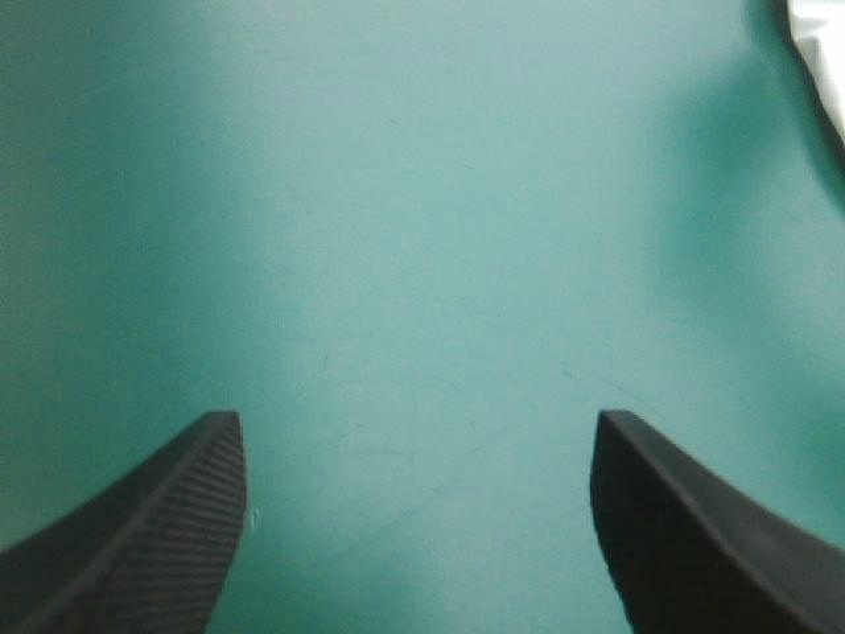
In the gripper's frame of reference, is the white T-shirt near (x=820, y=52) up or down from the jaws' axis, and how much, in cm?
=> Up 6.2 cm.
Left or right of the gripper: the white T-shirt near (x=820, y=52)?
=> Right.
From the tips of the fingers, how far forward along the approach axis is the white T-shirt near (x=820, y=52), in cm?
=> Approx. 33.0 cm.
